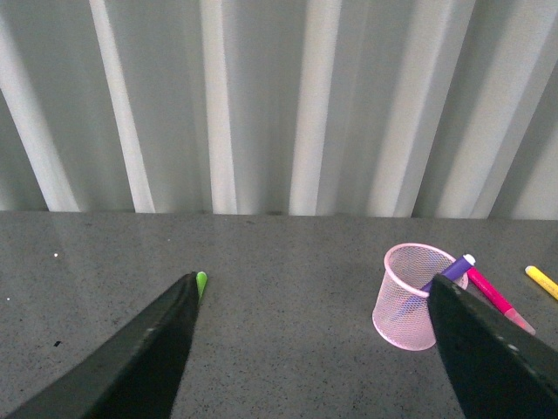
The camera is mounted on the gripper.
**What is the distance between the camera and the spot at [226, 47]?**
19.2 in

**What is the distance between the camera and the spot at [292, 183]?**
25.6 in

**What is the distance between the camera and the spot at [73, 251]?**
21.5 in

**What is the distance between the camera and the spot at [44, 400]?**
2.2 in

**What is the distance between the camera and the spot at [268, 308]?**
18.0 in

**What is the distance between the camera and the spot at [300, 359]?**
15.5 in

